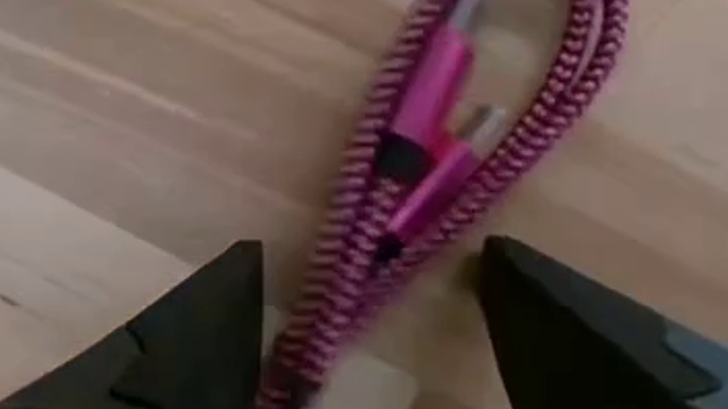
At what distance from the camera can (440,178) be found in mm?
107

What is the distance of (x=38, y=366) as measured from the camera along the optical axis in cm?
12.1

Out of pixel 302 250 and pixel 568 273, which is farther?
pixel 302 250

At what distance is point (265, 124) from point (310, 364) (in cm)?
4.2

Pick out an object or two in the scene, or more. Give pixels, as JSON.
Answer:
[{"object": "pink cable", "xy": [462, 149]}]

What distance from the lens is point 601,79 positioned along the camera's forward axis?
0.109 metres

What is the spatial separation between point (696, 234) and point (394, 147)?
57 millimetres

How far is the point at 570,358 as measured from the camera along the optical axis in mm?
81

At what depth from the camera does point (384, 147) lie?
0.106 meters

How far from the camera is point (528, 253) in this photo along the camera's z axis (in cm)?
10.0

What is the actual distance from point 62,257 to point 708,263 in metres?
0.115

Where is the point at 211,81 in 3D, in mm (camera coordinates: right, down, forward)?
(-28, -22, 117)

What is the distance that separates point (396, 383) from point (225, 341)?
49 millimetres

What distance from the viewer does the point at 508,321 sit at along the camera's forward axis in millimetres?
99

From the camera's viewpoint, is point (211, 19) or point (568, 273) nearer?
point (568, 273)

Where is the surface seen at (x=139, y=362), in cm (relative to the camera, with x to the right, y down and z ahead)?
(-2.2, 1.5, 6.4)

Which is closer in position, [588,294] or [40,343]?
[588,294]

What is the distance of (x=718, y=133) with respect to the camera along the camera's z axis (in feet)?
0.390
